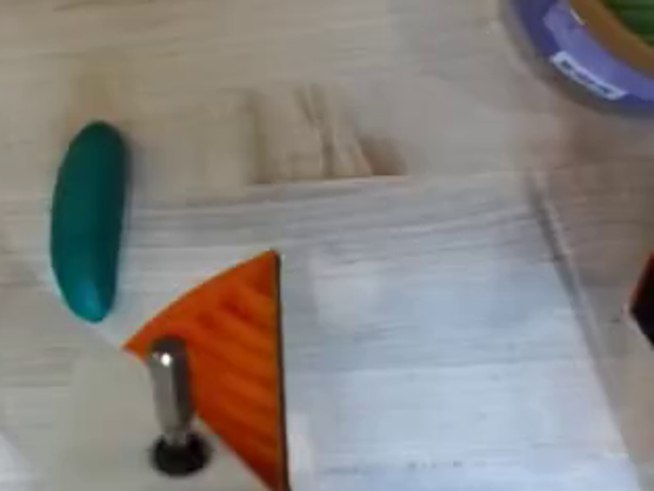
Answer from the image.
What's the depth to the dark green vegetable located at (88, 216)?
~34cm

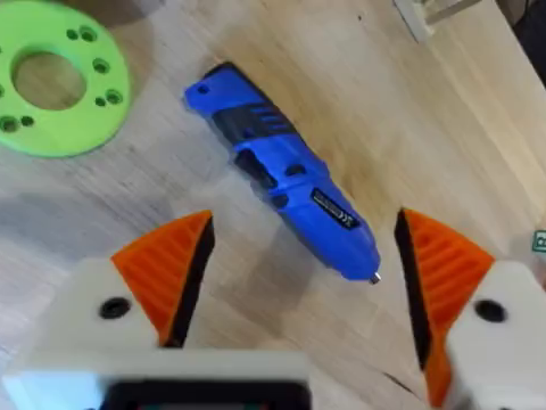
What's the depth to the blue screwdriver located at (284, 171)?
~28cm

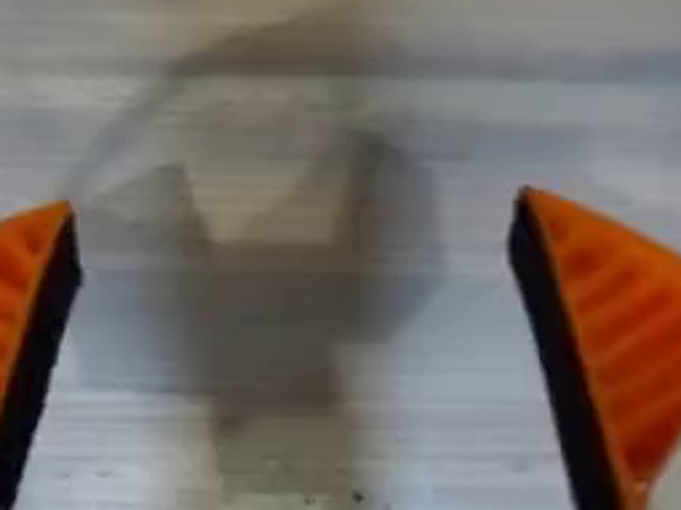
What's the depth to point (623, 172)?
~29cm

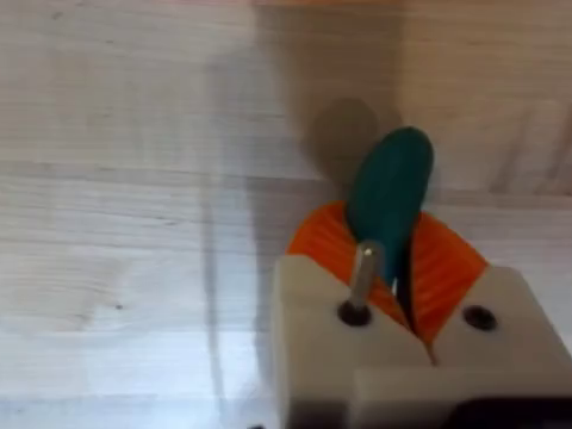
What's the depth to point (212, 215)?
~20cm

